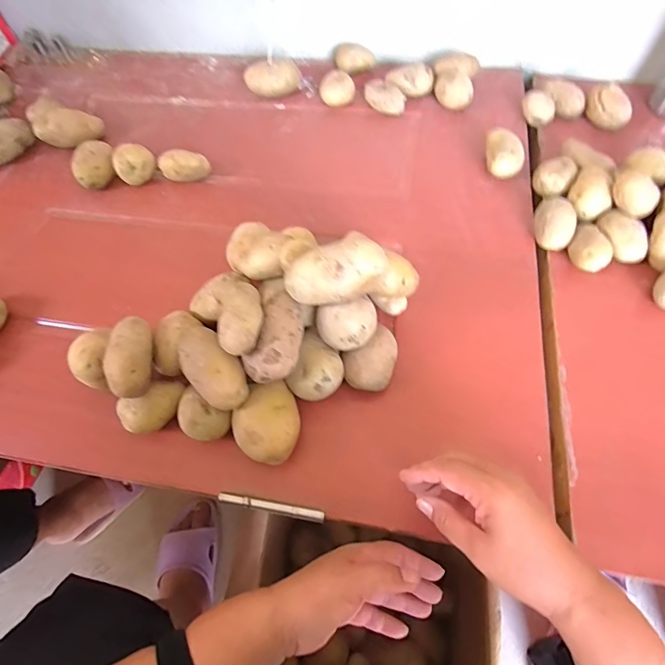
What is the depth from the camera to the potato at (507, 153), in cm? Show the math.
Opposite edges: (503, 128), (503, 179)
Physical size across the line of sight ≈ 7.3 cm
Apparent size = 179 − 128 = 51 px
Focal length ≈ 410 px
Depth = focal length × physical size / apparent size = 410 × 7.3 / 51 = 58.7 cm
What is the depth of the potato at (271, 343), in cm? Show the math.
Opposite edges: (287, 293), (253, 381)
Physical size across the line of sight ≈ 9.3 cm
Apparent size = √((287 − 253)² + (381 − 293)²) = 94 px
Depth = focal length × physical size / apparent size = 410 × 9.3 / 94 = 40.6 cm
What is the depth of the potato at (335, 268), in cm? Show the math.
Opposite edges: (287, 292), (384, 251)
Physical size across the line of sight ≈ 9.9 cm
Apparent size = √((384 − 287)² + (292 − 251)²) = 105 px
Depth = focal length × physical size / apparent size = 410 × 9.9 / 105 = 38.7 cm
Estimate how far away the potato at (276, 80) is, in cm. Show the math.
Opposite edges: (243, 78), (302, 78)
Physical size across the line of sight ≈ 10.1 cm
Apparent size = 302 − 243 = 59 px
Depth = focal length × physical size / apparent size = 410 × 10.1 / 59 = 70.2 cm
